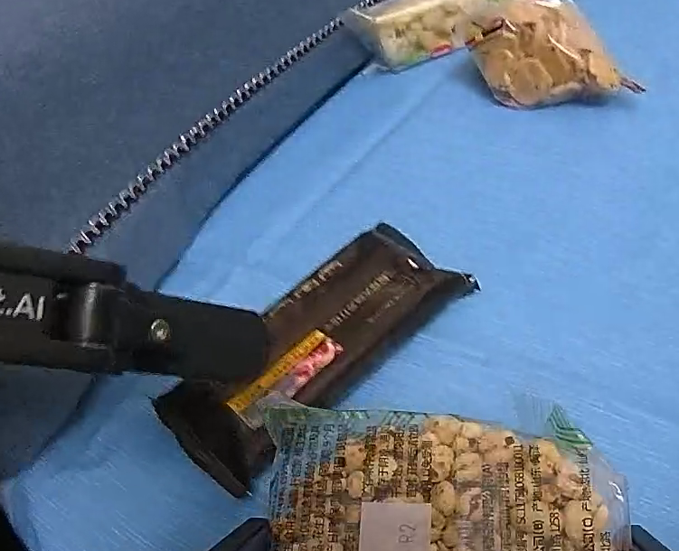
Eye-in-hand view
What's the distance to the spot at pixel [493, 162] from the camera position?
The picture puts the spot at pixel [493, 162] at a depth of 12.5 inches.
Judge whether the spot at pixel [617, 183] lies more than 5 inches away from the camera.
yes
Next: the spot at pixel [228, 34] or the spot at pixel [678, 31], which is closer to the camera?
The nearer to the camera, of the spot at pixel [228, 34] and the spot at pixel [678, 31], is the spot at pixel [228, 34].
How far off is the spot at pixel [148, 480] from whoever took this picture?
In this image, the depth of the spot at pixel [148, 480] is roughly 8.9 inches.
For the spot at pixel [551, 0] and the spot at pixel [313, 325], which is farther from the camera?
Comparing how far the spot at pixel [551, 0] and the spot at pixel [313, 325] are from the camera, the farther is the spot at pixel [551, 0].
